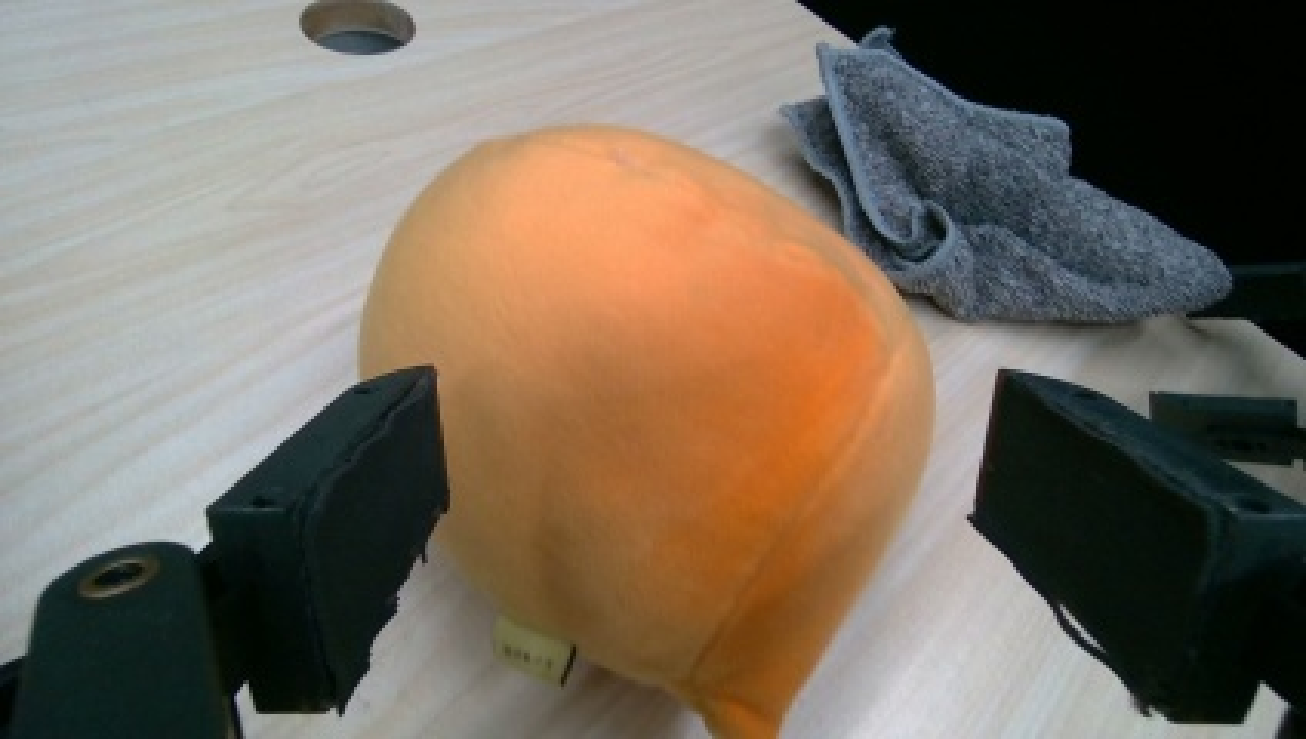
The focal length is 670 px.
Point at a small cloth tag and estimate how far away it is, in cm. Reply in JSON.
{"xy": [531, 654], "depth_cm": 13.1}
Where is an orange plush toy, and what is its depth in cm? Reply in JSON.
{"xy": [648, 417], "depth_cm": 12.3}
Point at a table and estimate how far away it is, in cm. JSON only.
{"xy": [152, 232], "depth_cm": 22.2}
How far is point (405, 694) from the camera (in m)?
0.162
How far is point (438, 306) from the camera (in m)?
0.126
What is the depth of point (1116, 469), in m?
0.074
